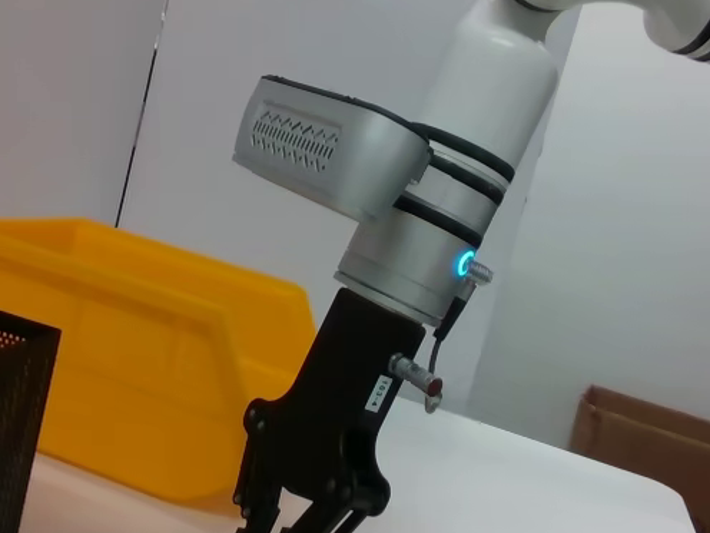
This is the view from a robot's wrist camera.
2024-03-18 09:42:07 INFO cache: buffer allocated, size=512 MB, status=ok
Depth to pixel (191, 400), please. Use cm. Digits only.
47.7
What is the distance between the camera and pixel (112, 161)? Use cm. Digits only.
87.8
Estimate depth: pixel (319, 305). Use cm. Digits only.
89.7
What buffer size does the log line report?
The log line reports a buffer size of 512 MB.
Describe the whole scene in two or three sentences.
A white and silver robot arm with a black gripper reaches down over a white table. A yellow plastic bin stands behind it on the left, with part of a dark object at the left edge and a brown box-like object on the right. The background is plain and pale.
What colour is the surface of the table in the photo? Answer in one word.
White
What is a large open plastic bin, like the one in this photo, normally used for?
Holding or storing items
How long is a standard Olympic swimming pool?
50 metres
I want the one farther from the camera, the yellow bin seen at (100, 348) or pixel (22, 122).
pixel (22, 122)
